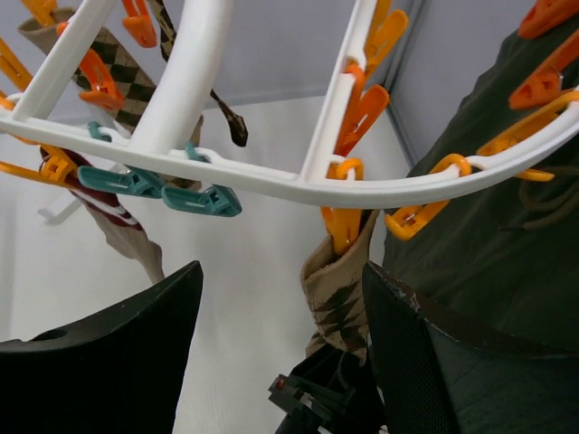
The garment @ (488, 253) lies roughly 0.196 m from the fingertips.
